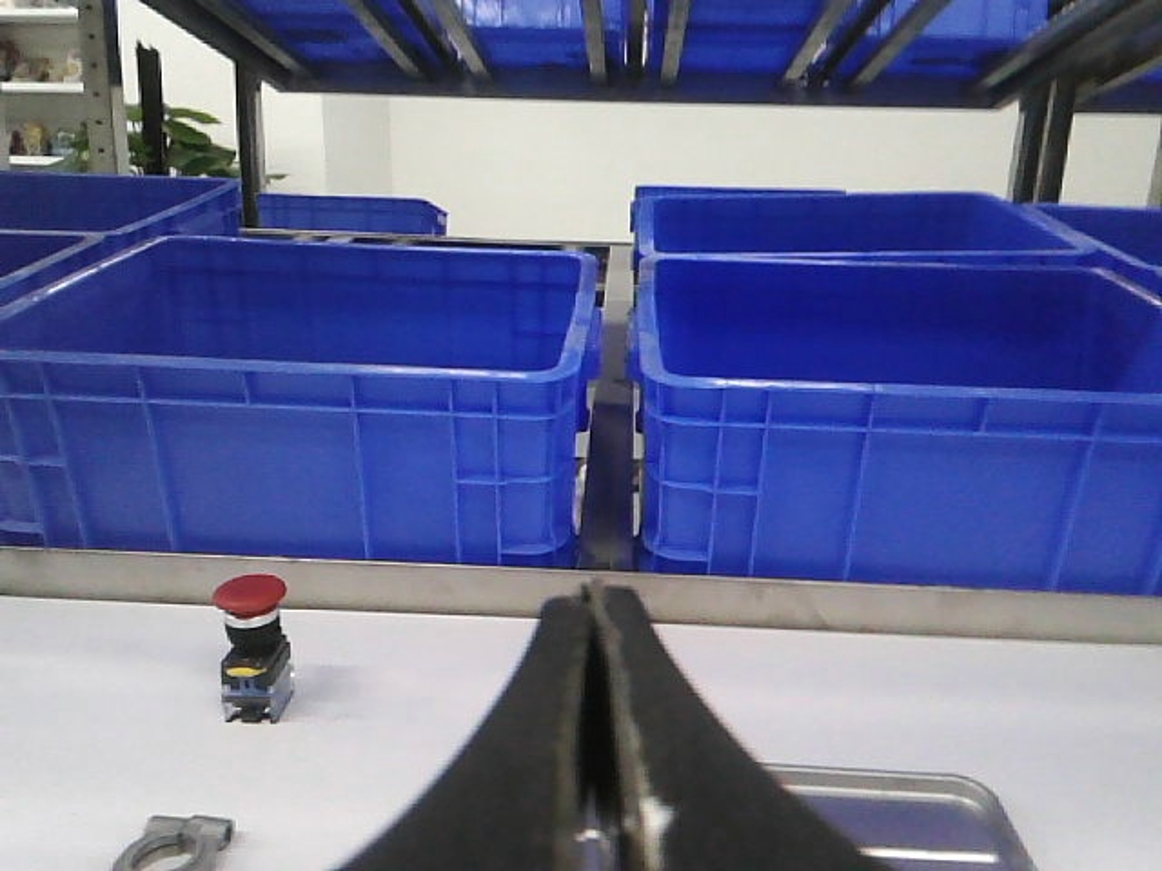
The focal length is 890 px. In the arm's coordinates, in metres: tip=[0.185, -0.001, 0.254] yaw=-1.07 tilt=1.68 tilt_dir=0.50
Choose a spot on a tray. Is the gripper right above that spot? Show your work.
Tray: pixel (890, 808)
Going straight down, the gripper lands: below the picture
Error right in the picture ≈ 0.144 m
Error up in the picture ≈ 0.277 m
Picture right, in the arm's axes = (cos(yaw), sin(yaw)) = (cos(-1.07), sin(-1.07)) = (0.480, -0.877)
Picture up, in the arm's axes = (-sin(yaw), cos(yaw)) = (0.877, 0.480)
Move = error right × picture right + error up × picture up = 0.144 × (0.480, -0.877) + 0.277 × (0.877, 0.480) = (0.312, 0.007) m
New position = tip + move = (0.185, -0.001) + (0.312, 0.007) = (0.497, 0.006) m
Length of the move = √(0.312² + 0.007²) = 0.312 m
Lined up (within 0.02 m)? 0.312 ≥ 0.02, so no
